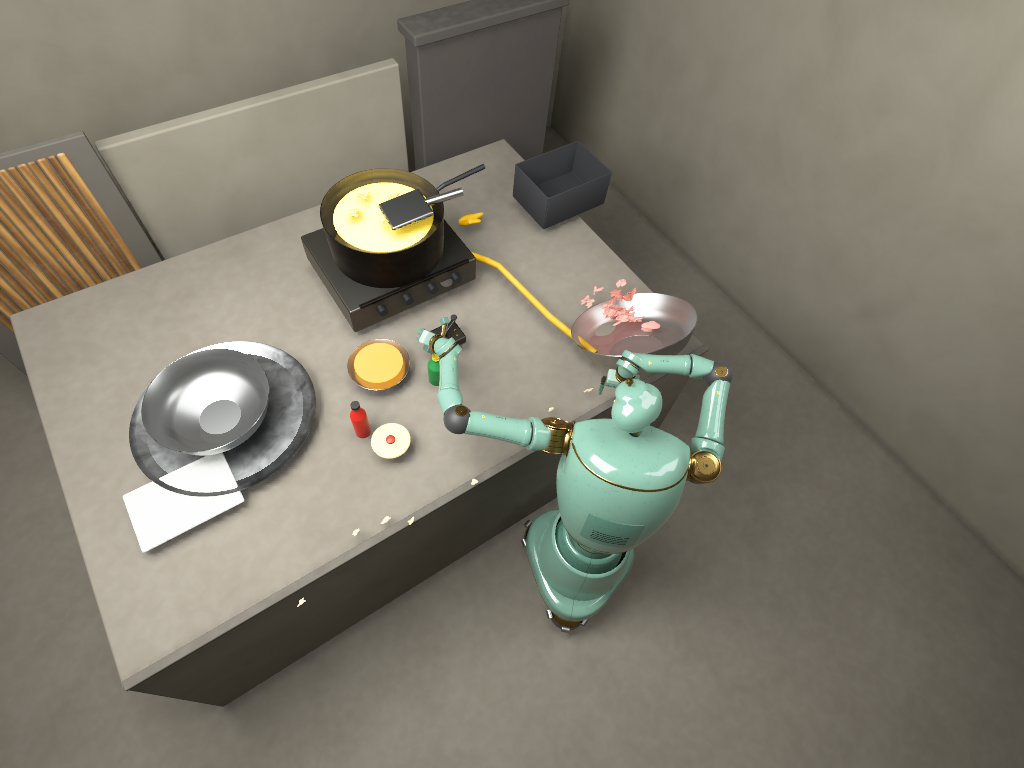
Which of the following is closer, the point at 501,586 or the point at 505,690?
the point at 505,690

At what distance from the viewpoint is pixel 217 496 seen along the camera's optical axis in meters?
1.925

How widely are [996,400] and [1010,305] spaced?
460 millimetres

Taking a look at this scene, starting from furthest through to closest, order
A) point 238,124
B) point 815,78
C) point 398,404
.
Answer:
point 815,78 → point 238,124 → point 398,404

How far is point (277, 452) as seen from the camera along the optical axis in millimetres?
2032

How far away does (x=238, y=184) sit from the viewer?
2608mm

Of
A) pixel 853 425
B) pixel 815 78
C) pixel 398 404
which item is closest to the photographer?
pixel 398 404

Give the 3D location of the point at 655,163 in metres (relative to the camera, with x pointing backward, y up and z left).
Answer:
(-3.716, 1.386, -0.902)

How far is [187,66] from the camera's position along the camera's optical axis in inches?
110.07

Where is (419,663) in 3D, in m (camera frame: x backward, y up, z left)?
(-2.493, -1.179, 0.390)

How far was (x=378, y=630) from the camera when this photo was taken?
254.9cm

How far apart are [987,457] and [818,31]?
6.798ft

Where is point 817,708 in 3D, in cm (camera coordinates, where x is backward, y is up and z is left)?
(-251.0, -137.8, -129.7)

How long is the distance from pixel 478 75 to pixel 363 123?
1.947ft

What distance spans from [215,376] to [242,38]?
1.797 meters

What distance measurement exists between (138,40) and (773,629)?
386.0 cm

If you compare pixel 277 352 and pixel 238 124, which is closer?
pixel 277 352

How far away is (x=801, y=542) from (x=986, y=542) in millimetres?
954

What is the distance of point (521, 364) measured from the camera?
7.666ft

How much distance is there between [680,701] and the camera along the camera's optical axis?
248.7 centimetres

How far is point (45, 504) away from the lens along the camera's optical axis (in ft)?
8.954

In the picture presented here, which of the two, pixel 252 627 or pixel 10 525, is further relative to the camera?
pixel 10 525

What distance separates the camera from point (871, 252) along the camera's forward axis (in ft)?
9.125
